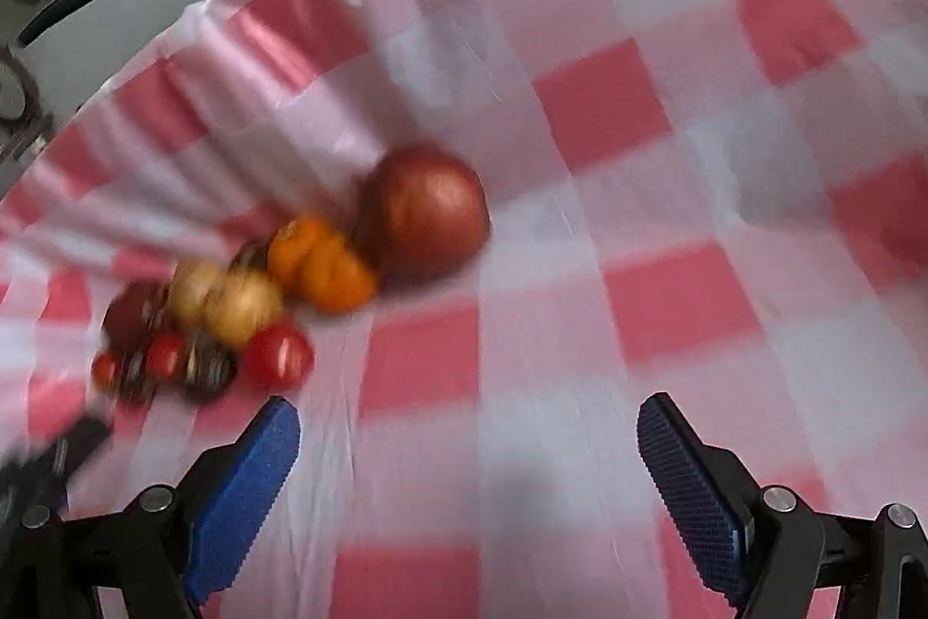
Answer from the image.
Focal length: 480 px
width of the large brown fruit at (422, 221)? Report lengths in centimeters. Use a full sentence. Side to side, the width of the large brown fruit at (422, 221) is about 5.9cm.
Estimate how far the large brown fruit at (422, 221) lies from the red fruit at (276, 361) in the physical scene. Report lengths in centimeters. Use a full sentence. Measured in 3D, the distance from the red fruit at (276, 361) to the large brown fruit at (422, 221) is 9.1cm.
